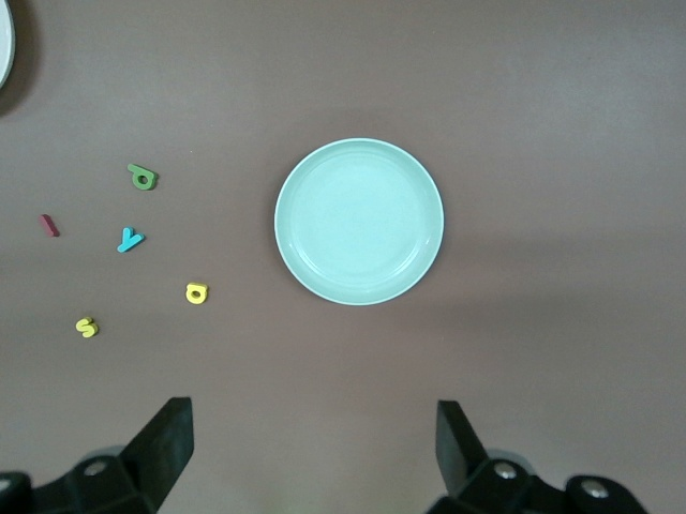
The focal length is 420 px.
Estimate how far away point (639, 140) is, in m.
0.492
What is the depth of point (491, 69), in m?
0.472
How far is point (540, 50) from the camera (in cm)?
46.8
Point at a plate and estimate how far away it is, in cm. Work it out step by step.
Position in the image: (358, 218)
Edge pixels: (274, 221), (443, 221)
Size in the image = 443 − 274 = 169 px
Physical size ≈ 19.8 cm
Depth = focal length × physical size / size in the image = 420 × 19.8 / 169 = 49.2 cm
